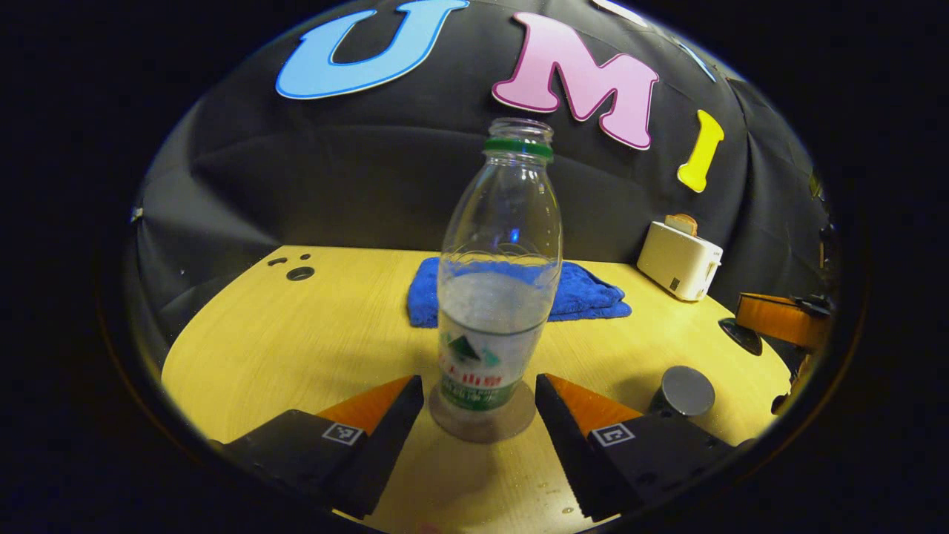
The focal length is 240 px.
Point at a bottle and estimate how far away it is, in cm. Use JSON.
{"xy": [499, 265], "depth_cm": 9.7}
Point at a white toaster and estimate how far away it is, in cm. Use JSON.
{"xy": [663, 264], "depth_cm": 45.4}
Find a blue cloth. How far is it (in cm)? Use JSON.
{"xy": [588, 299], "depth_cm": 34.5}
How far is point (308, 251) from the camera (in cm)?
39.7
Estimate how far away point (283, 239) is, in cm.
37.9
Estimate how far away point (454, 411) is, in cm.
15.6
